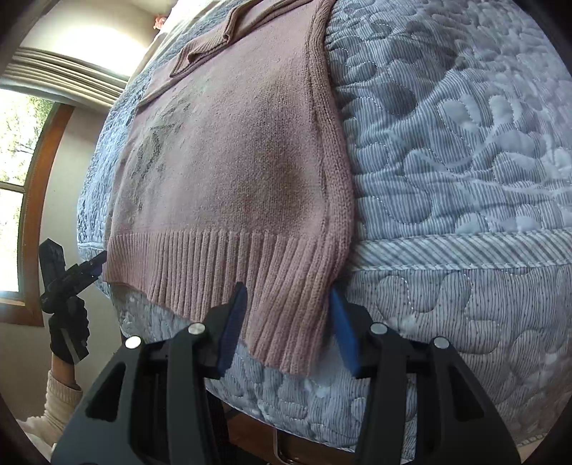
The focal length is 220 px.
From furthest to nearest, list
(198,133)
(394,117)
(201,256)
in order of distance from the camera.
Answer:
(198,133), (201,256), (394,117)

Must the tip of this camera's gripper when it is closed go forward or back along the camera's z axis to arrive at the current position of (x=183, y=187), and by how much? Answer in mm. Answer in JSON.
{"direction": "forward", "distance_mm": 60}

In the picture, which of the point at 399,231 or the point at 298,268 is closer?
the point at 399,231

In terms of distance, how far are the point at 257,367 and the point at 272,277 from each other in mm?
67

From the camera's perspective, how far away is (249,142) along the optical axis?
146mm

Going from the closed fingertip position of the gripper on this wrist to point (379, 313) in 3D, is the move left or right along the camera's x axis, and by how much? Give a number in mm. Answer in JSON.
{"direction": "right", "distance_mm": 46}

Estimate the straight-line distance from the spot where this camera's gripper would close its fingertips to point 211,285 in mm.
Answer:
61

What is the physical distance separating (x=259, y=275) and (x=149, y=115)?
410mm

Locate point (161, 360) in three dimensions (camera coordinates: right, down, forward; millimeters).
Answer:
(-48, 48, 64)

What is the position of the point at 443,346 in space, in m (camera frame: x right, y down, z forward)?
(0.060, 0.043, 0.060)

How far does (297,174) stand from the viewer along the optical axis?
0.132 meters

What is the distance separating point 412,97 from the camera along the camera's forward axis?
93mm

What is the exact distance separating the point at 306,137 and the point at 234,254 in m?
0.089

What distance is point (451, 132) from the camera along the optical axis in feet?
0.269

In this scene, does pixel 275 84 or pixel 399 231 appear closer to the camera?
pixel 399 231

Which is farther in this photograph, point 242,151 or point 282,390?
point 242,151

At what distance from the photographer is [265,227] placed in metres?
0.139

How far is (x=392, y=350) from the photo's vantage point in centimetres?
6.3

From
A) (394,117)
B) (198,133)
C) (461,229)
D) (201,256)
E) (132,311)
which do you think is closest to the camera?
(461,229)

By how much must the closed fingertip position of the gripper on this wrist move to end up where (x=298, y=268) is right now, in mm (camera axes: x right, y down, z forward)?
(6, -17, -6)

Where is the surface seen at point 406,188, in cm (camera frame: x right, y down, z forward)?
(6.2, -2.4, 10.0)

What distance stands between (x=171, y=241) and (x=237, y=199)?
0.292 ft

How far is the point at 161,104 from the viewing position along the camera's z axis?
0.977 ft

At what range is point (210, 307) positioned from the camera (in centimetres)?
15.1

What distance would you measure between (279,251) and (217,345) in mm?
71

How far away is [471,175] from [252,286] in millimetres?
143

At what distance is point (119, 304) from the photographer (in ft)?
0.969
